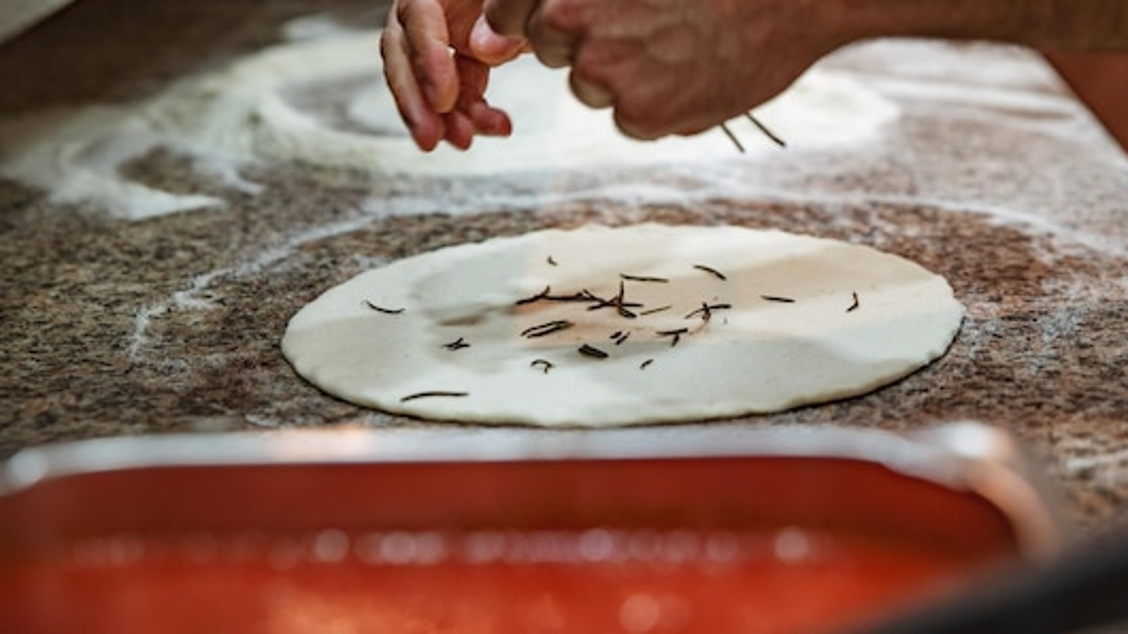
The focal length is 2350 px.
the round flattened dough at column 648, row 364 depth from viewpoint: 83 centimetres
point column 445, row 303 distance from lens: 90 centimetres
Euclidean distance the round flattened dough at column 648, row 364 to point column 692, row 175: 27 centimetres
